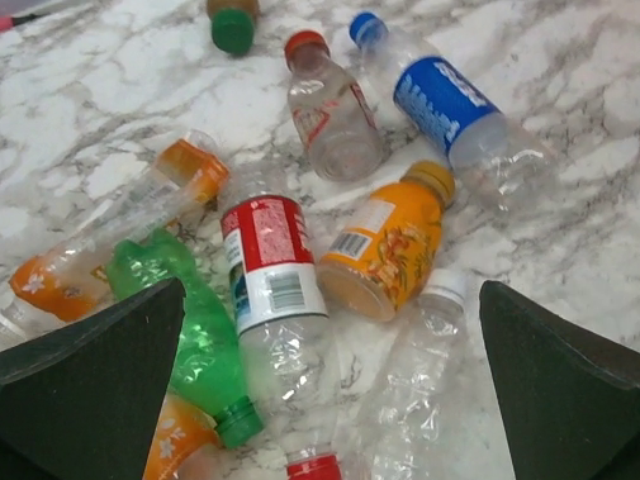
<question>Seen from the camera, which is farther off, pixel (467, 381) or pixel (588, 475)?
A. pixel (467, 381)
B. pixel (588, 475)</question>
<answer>A</answer>
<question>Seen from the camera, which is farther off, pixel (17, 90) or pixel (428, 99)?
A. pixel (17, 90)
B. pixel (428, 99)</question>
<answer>A</answer>
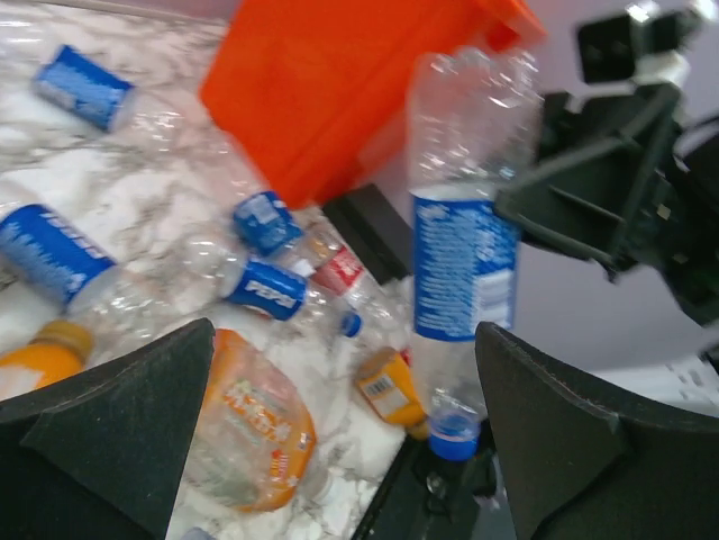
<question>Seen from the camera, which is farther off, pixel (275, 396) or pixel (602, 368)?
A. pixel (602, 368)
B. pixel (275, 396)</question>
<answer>A</answer>
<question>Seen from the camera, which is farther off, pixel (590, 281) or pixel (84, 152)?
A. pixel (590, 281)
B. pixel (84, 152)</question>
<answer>A</answer>
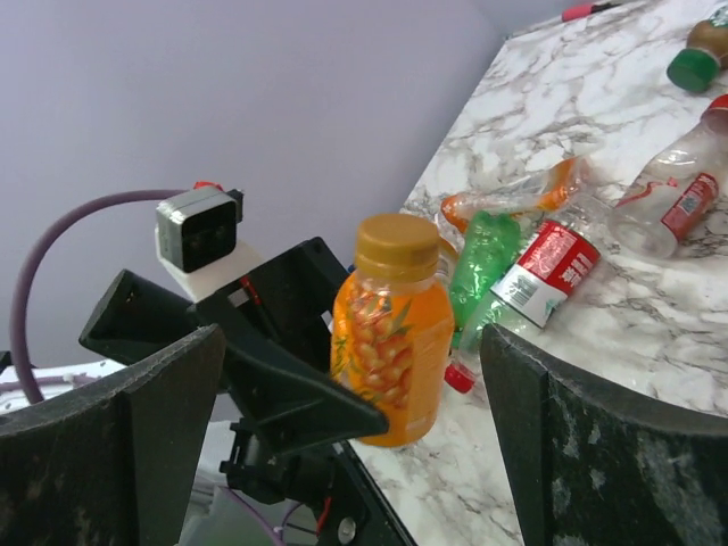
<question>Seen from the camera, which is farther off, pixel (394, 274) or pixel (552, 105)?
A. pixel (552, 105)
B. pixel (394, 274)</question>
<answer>A</answer>
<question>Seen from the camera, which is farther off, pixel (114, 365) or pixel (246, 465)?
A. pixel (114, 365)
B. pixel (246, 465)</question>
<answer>B</answer>
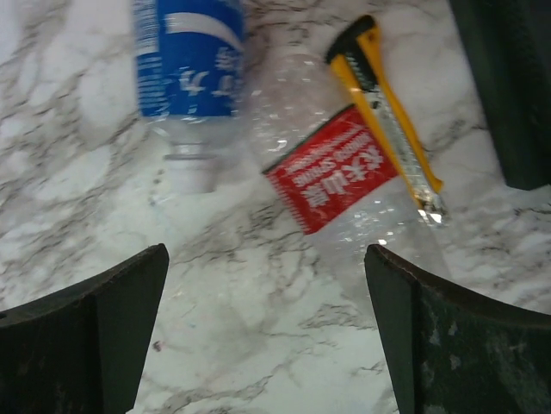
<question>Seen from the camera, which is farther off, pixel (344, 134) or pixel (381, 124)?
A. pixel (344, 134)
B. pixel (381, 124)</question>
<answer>B</answer>
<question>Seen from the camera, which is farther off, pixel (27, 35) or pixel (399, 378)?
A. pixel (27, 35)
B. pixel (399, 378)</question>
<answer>A</answer>
